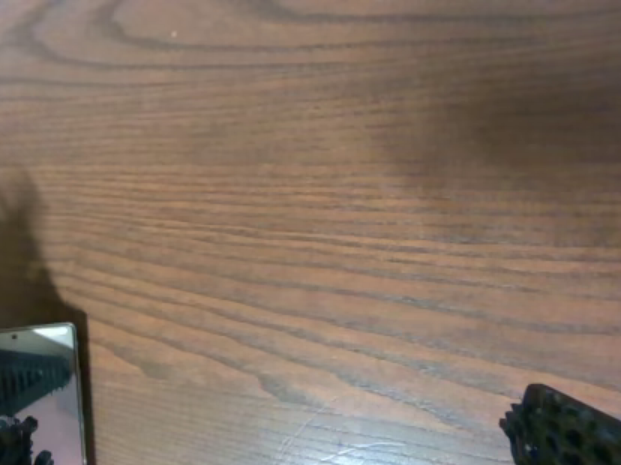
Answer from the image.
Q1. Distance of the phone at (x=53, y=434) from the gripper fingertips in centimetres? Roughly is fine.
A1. 28 cm

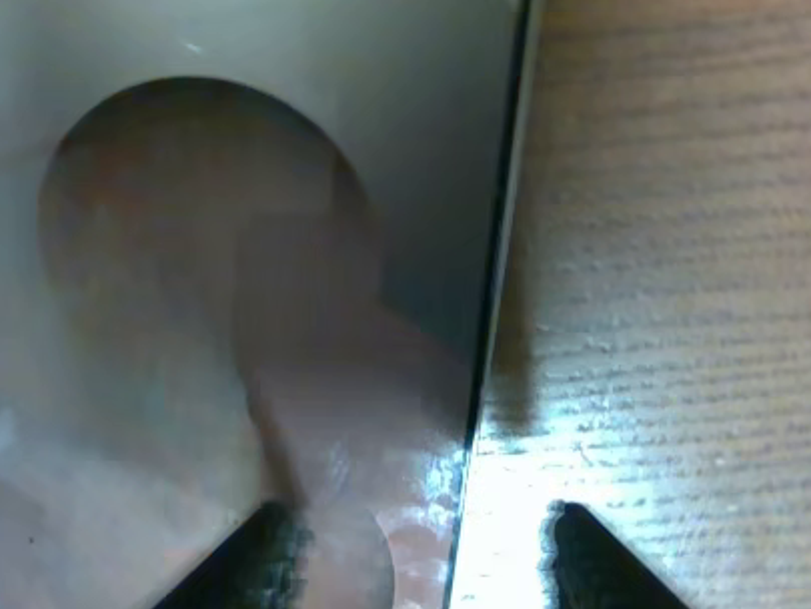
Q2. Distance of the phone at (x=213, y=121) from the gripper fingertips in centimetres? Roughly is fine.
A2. 7 cm

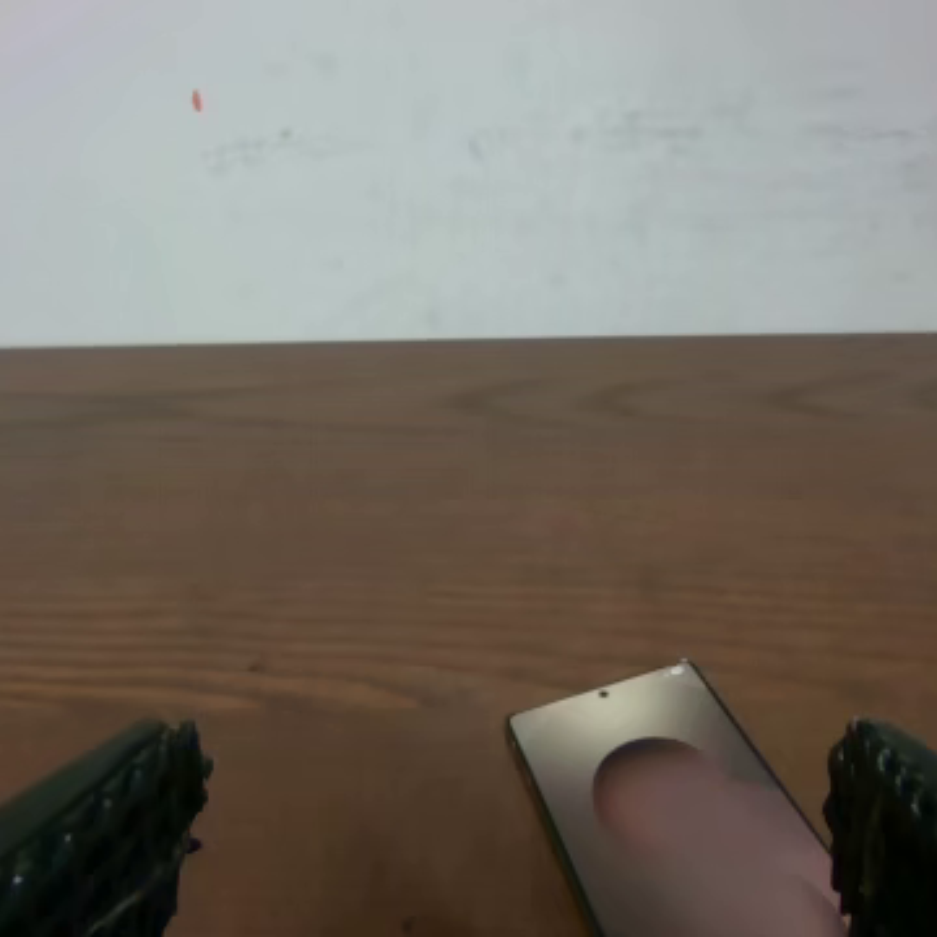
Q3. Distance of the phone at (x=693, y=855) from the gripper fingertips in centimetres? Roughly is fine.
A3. 19 cm

